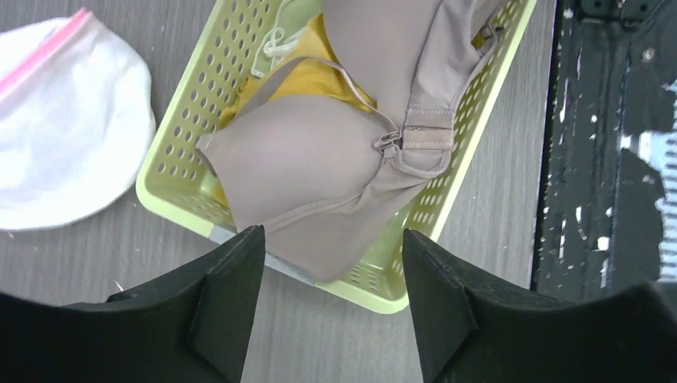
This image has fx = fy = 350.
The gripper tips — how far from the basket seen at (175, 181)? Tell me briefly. About 18.4 centimeters straight-line.
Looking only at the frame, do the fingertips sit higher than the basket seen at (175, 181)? No.
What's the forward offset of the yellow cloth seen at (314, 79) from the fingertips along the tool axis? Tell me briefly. 17.6 centimeters ahead.
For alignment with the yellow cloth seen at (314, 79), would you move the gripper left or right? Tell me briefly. Left for the yellow cloth seen at (314, 79).
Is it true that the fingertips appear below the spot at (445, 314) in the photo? No.
